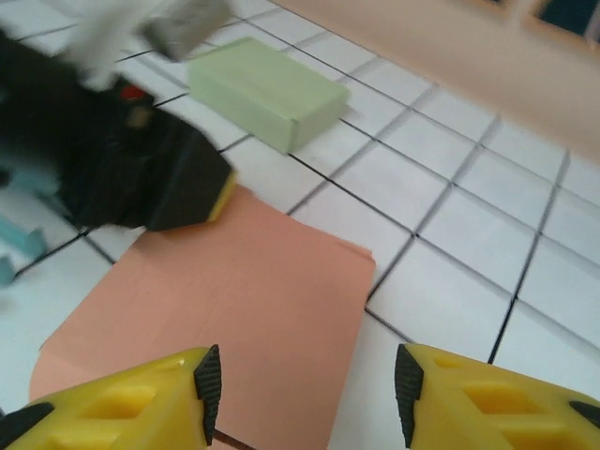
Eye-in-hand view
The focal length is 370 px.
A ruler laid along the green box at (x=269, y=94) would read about 0.159 m.
